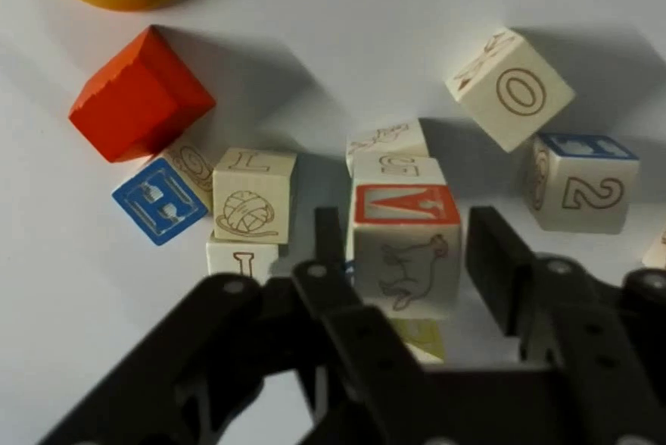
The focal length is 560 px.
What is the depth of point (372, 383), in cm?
8.4
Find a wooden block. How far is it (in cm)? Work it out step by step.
Position in the image: (509, 89)
Edges: (478, 57), (543, 125)
Span in the image = sqrt((543 - 478)**2 + (125 - 57)**2) = 94 px
True span ~ 3.4 cm
Distance = focal length * true span / span in the image = 560 * 3.4 / 94 = 20.3 cm
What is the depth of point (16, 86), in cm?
24.2
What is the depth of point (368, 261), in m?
0.16
